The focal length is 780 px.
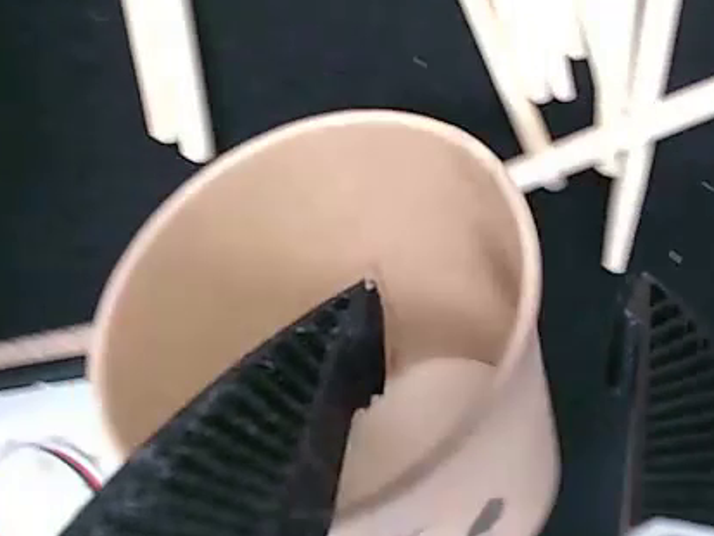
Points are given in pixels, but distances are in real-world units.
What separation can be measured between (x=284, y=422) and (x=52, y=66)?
0.108 metres

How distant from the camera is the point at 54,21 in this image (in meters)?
0.168

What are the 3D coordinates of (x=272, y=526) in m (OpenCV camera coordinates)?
(-0.009, 0.028, 0.091)

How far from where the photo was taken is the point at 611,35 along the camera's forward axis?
6.19 inches

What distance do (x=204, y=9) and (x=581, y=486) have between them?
0.158 metres

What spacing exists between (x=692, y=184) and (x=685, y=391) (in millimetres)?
87

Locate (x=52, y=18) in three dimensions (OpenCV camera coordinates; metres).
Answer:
(-0.064, -0.053, 0.168)

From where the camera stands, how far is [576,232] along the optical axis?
0.594ft

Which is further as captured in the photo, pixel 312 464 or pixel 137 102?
pixel 137 102

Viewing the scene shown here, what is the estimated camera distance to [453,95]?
168 millimetres

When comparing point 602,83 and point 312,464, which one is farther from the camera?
point 602,83

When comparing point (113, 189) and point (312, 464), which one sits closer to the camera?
point (312, 464)

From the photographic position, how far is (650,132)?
16.7 centimetres

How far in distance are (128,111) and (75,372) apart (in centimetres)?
7.3

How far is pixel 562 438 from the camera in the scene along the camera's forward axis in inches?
8.30

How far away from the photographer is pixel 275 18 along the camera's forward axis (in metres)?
0.163

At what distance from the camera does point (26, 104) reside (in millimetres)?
178
